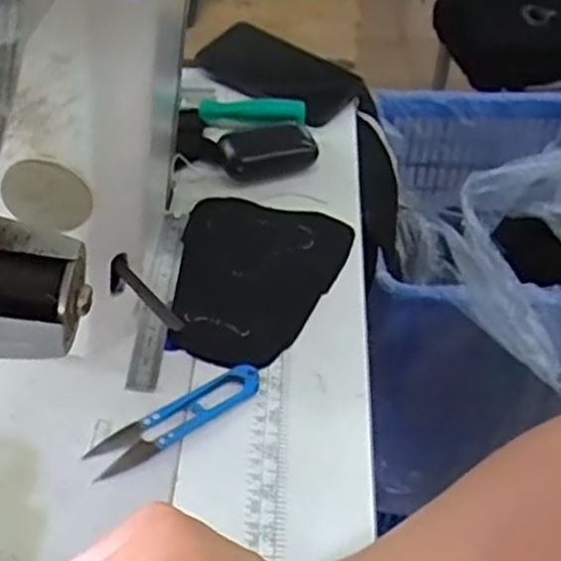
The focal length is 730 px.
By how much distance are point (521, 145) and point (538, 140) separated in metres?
0.029

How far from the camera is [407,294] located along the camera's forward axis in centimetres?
80.6

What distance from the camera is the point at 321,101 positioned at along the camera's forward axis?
28.56 inches

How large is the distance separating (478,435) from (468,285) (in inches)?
8.07

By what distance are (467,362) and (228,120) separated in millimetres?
386

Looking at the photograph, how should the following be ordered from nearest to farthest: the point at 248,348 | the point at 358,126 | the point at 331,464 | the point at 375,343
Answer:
the point at 331,464 → the point at 248,348 → the point at 358,126 → the point at 375,343

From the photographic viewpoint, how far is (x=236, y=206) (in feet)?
1.995

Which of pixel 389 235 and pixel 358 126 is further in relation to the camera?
pixel 358 126

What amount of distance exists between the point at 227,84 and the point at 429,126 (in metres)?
0.555

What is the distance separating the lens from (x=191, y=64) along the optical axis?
773mm

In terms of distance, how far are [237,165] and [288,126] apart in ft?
0.228

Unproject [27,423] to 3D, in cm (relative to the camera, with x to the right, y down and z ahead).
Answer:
(-15.1, 8.5, 43.1)

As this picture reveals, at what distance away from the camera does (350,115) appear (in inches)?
27.92

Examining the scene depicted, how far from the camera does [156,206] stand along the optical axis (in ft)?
1.899

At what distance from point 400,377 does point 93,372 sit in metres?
0.484

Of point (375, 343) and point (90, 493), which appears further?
point (375, 343)

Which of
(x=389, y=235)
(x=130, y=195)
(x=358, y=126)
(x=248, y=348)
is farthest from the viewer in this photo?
(x=358, y=126)

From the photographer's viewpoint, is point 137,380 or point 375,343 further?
point 375,343

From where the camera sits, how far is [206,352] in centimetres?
49.0

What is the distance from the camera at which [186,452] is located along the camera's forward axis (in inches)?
17.18

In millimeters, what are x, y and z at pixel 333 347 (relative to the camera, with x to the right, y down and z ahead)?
(36, 45, 501)

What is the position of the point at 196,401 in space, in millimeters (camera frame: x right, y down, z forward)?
(-53, 76, 458)

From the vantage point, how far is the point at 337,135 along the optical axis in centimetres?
67.3
